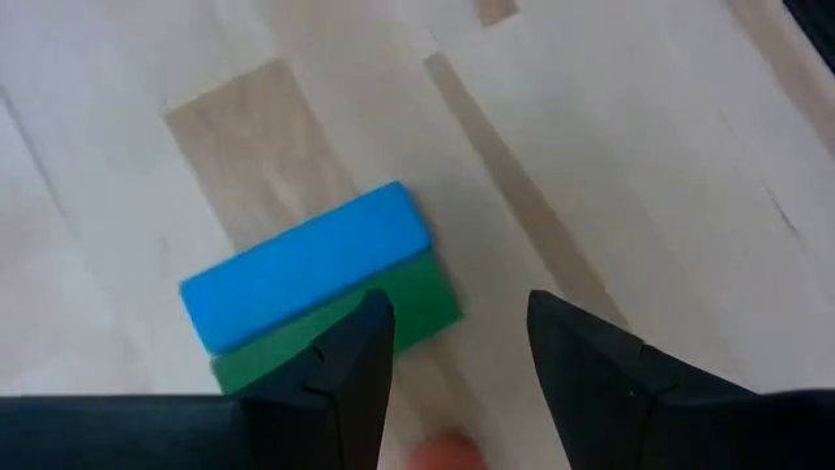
From which side of the photo should a sideways-moving cover start so that the green block located at column 412, row 282 stays visible longer than the blue bar block located at column 262, row 287, left or right?
Options: right | left
left
Tracing a straight line with your finger from the blue bar block located at column 262, row 287 toward the green block located at column 412, row 282, do you move right or left?
Options: left | right
right
